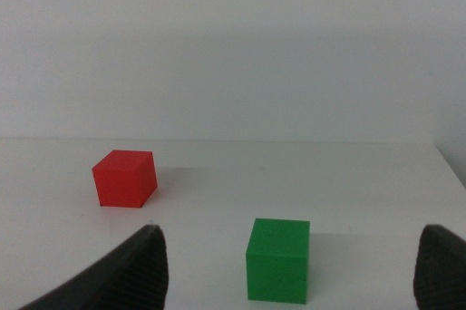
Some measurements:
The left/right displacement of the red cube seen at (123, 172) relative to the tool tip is 17.3 centimeters to the left.
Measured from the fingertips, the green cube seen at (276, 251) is 21.9 centimeters away.
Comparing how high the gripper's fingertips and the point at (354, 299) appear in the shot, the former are higher.
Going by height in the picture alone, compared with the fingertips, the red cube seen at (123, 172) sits higher.
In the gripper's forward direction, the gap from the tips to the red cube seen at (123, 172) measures 32.4 centimeters.
